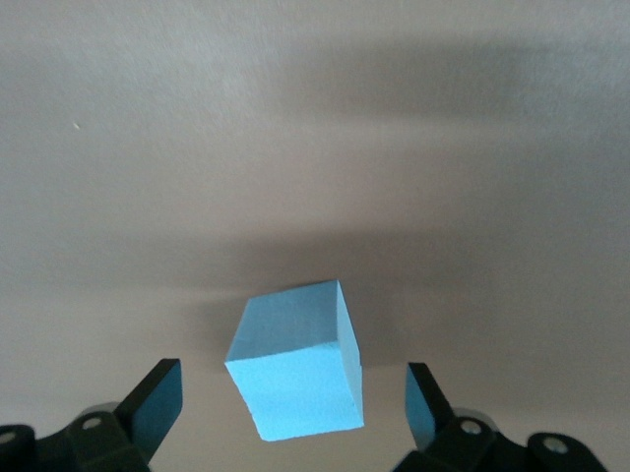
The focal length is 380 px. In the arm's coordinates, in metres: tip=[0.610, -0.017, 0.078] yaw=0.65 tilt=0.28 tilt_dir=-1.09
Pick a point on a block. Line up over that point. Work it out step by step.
Block: at (295, 369)
Spot straight below the gripper: (299, 345)
Offset right in the image ≈ -0.002 m
Offset up in the image ≈ -0.011 m
Image right, in the arm's axes = (cos(yaw), sin(yaw)) = (cos(0.65), sin(0.65)) = (0.796, 0.605)
Image up, in the arm's axes = (-sin(yaw), cos(yaw)) = (-0.605, 0.796)
Move = offset right * image right + offset up * image up = -0.002 * (0.796, 0.605) + (-0.011) * (-0.605, 0.796) = (0.005, -0.010) m
Goal = tip + move = (0.610, -0.017) + (0.005, -0.010) = (0.615, -0.027) m
Length of the move = sqrt(0.005^2 + (-0.010)^2) = 0.011 m
Lined up to begin with (within 0.02 m)? 0.011 < 0.02, so yes
